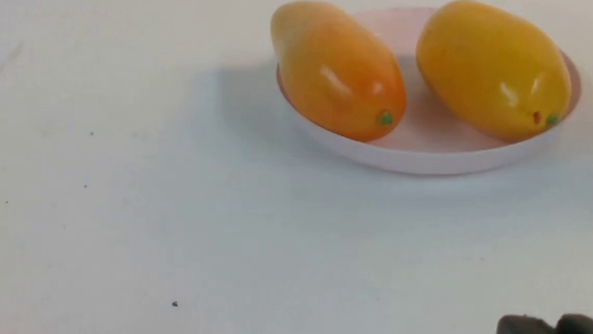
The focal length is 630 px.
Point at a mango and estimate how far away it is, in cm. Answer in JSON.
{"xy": [493, 68], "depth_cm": 33.8}
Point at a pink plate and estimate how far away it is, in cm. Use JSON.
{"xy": [431, 143], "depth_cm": 36.8}
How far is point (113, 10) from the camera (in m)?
0.517
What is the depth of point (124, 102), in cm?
41.1
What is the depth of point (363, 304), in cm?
28.1
